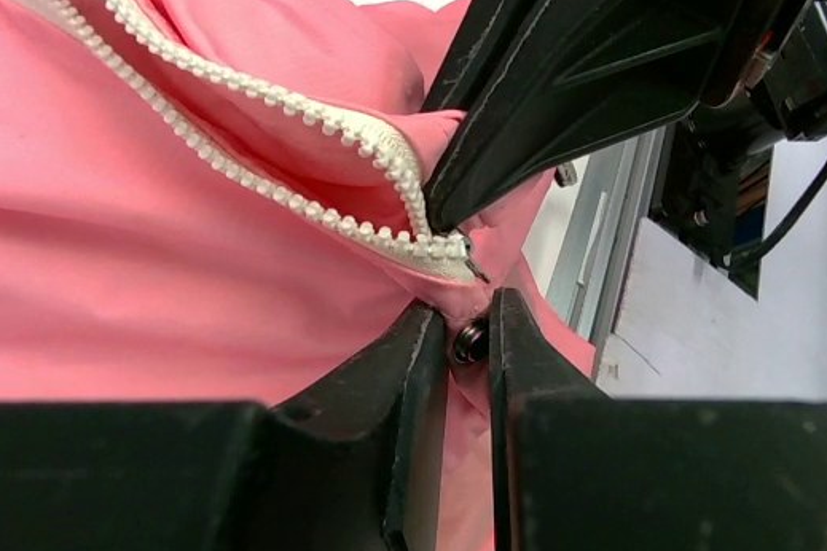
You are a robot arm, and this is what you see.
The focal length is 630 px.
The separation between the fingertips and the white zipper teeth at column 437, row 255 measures 24 millimeters.
